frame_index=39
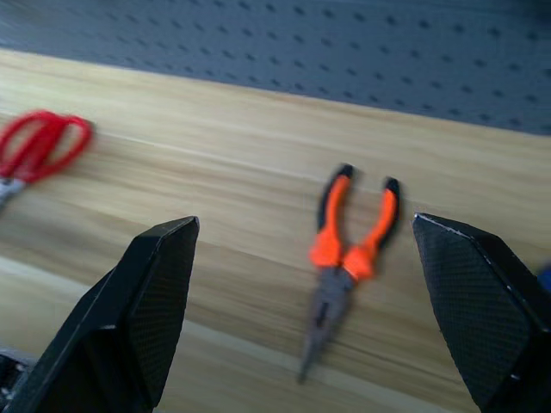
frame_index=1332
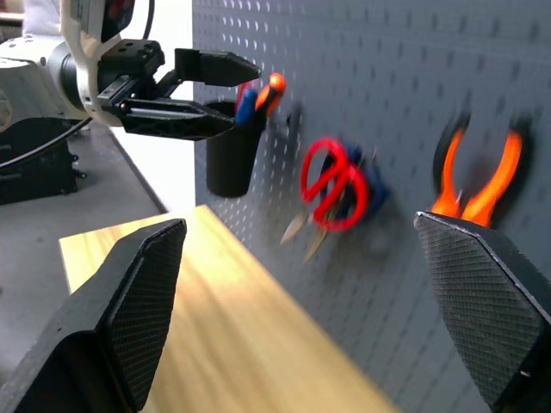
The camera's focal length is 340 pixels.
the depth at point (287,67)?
About 392 mm
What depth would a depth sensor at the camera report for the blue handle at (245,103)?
About 383 mm
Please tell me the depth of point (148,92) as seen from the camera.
About 275 mm
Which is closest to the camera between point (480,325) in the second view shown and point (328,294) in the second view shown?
Point (480,325) in the second view shown
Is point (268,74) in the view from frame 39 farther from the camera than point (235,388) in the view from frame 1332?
No
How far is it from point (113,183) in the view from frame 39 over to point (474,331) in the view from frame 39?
About 290 mm
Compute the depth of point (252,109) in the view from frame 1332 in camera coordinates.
About 389 mm
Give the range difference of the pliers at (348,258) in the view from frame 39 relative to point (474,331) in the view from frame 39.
About 158 mm
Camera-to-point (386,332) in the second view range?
About 365 mm
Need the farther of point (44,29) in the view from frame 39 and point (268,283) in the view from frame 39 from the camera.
Point (44,29) in the view from frame 39
